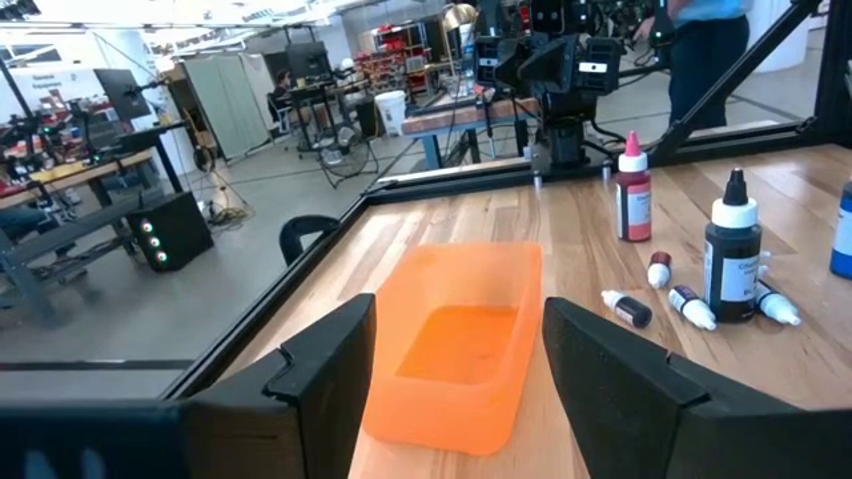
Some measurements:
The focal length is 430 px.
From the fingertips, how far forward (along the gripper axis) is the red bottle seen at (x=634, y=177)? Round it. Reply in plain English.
35 cm or so.
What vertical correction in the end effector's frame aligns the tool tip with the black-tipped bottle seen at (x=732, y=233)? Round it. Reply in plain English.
Move the gripper 4 cm down.
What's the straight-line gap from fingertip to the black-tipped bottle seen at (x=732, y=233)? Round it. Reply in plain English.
Estimated at 29 cm.
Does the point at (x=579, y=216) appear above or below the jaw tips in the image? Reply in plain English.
In the image, the point at (x=579, y=216) is above the jaw tips.
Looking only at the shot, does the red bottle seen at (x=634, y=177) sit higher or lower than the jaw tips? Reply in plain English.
The red bottle seen at (x=634, y=177) is higher in the shot.
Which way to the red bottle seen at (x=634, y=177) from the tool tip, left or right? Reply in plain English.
Right, no doubt.
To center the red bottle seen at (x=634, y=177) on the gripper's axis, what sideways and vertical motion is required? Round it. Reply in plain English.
It's 20 cm right and 3 cm down.
